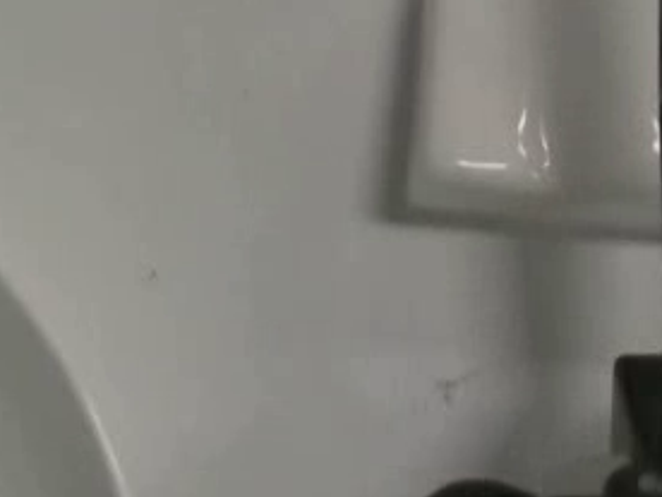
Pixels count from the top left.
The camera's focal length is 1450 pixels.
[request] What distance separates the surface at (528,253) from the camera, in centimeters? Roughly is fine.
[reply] The camera is 23 centimeters from the surface at (528,253).
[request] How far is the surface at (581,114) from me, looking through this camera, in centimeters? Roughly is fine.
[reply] I'd estimate 21 centimeters.
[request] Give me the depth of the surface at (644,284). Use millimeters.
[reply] I'd estimate 225 millimeters.
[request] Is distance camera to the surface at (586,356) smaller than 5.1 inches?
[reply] no
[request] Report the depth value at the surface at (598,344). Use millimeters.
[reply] The camera is 224 millimeters from the surface at (598,344).
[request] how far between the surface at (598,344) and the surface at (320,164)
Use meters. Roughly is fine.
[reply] Straight line: 0.05 meters.
